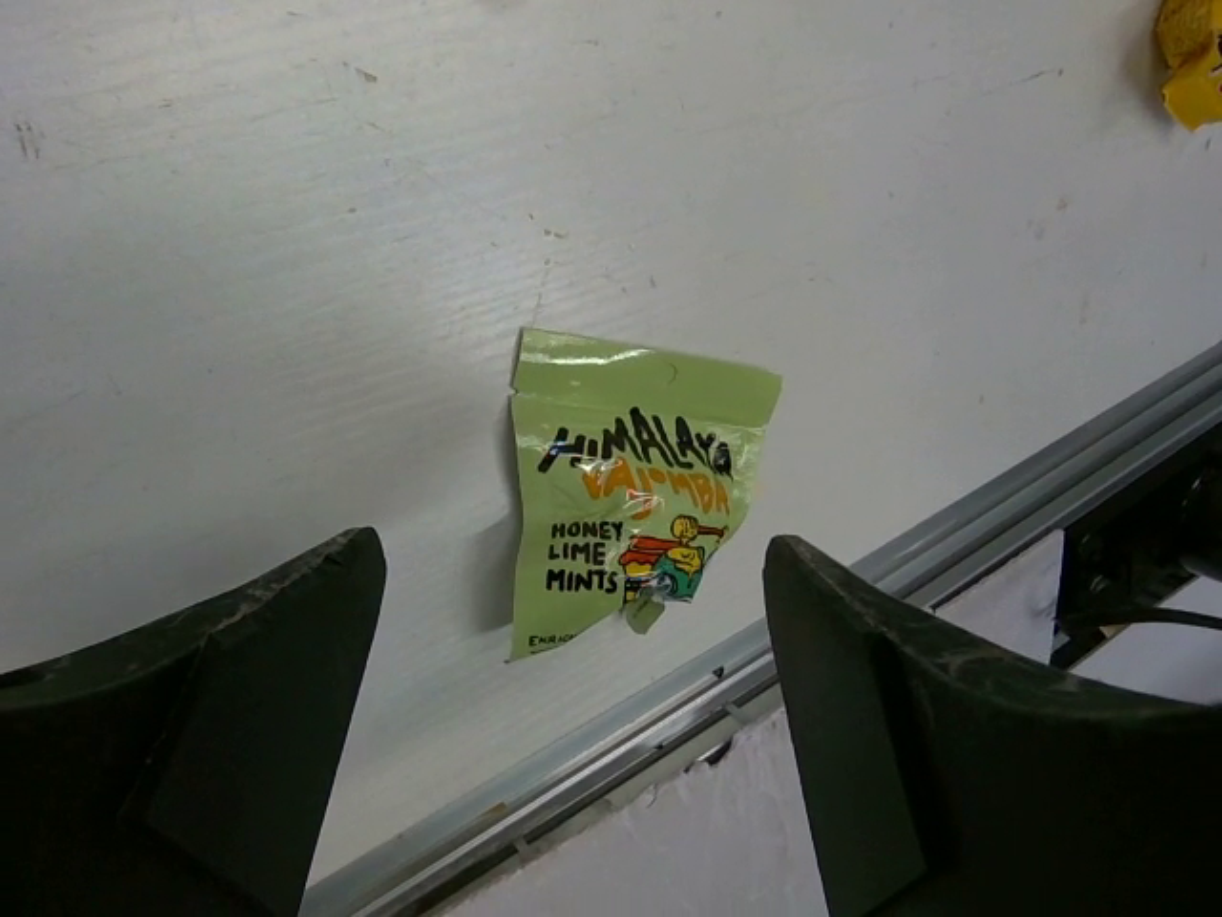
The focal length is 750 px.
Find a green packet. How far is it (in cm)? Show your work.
Pixel: (638, 438)
Edges: (606, 616), (652, 351)
Size in the image = √((652 - 606)² + (616 - 351)²) = 269 px
True size ≈ 7.7 cm
Depth = focal length × true size / size in the image = 750 × 7.7 / 269 = 21.5 cm
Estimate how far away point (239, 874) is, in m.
0.093
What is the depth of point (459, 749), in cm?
23.1
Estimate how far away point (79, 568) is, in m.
0.166
